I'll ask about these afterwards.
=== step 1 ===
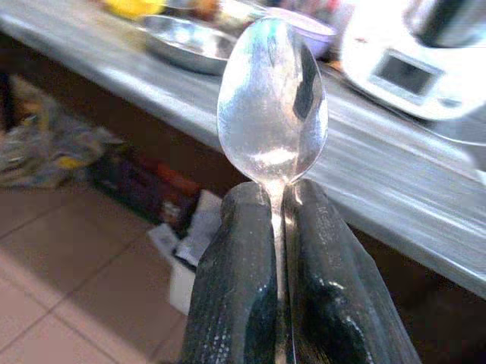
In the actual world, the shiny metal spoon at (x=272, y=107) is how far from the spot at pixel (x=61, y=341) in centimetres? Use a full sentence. The 3D distance between the shiny metal spoon at (x=272, y=107) and the spot at pixel (x=61, y=341) comes to 89 centimetres.
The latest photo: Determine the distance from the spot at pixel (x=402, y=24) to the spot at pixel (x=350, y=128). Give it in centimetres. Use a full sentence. The estimated distance from the spot at pixel (x=350, y=128) to the spot at pixel (x=402, y=24) is 31 centimetres.
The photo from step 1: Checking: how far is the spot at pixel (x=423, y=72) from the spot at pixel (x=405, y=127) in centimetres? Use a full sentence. The distance separating the spot at pixel (x=423, y=72) and the spot at pixel (x=405, y=127) is roughly 11 centimetres.
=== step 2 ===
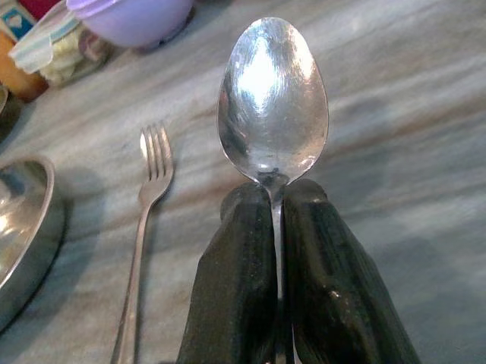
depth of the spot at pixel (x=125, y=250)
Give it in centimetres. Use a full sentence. The distance from the camera to the spot at pixel (x=125, y=250) is 18 centimetres.
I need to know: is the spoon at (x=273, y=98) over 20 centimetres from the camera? no
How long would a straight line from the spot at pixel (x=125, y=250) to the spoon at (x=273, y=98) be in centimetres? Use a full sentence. The distance of the spot at pixel (x=125, y=250) from the spoon at (x=273, y=98) is about 13 centimetres.
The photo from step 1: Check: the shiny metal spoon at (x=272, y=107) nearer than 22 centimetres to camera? yes
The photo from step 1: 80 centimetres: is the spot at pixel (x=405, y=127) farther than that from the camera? no
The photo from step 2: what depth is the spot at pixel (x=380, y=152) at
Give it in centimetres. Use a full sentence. The distance from the camera to the spot at pixel (x=380, y=152) is 15 centimetres.
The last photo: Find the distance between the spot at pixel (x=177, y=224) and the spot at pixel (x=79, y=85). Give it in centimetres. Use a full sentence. The estimated distance from the spot at pixel (x=79, y=85) to the spot at pixel (x=177, y=224) is 31 centimetres.
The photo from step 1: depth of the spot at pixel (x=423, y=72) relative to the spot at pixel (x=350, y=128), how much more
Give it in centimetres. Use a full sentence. Compared with the spot at pixel (x=350, y=128), the spot at pixel (x=423, y=72) is farther from the lens by 12 centimetres.
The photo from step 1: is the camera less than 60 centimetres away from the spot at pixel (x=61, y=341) no
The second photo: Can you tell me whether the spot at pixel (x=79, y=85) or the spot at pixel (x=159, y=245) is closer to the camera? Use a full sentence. Of the spot at pixel (x=79, y=85) and the spot at pixel (x=159, y=245), nearest the camera position is the spot at pixel (x=159, y=245).
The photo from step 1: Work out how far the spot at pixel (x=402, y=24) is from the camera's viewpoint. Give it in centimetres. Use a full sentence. The spot at pixel (x=402, y=24) appears at a camera distance of 61 centimetres.
